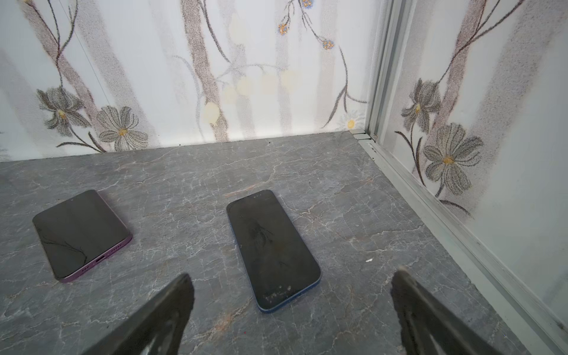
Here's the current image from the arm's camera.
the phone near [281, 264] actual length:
14 cm.
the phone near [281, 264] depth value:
22 cm.
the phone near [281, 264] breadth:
7 cm.
